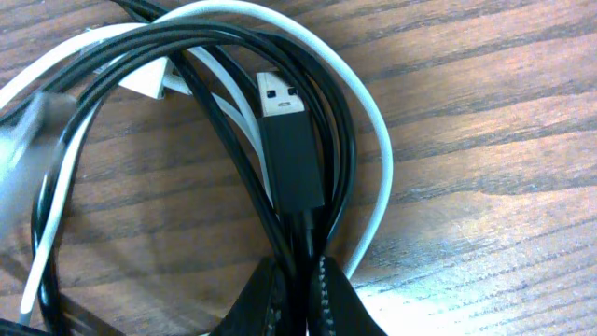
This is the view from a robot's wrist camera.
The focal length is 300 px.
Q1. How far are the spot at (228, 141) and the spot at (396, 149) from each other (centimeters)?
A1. 5.3 cm

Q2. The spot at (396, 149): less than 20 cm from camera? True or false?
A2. true

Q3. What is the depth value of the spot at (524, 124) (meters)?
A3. 0.095 m

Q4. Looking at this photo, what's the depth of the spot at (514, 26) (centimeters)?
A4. 9.3 cm

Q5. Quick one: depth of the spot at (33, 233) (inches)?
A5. 3.8 in

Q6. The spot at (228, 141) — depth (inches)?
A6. 3.6 in

